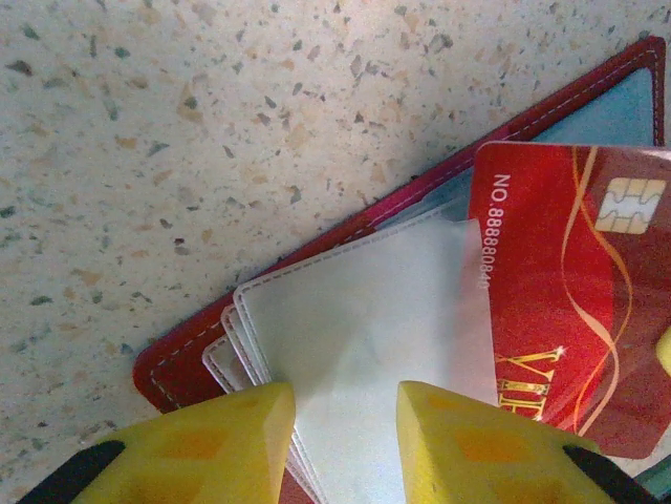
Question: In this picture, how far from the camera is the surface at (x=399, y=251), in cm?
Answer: 9.4

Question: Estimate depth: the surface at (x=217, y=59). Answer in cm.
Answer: 6.8

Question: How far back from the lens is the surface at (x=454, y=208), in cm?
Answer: 9.6

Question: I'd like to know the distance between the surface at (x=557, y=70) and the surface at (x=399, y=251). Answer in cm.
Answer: 6.3

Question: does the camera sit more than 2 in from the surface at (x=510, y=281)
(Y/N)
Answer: Y.

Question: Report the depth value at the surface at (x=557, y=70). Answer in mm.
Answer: 103

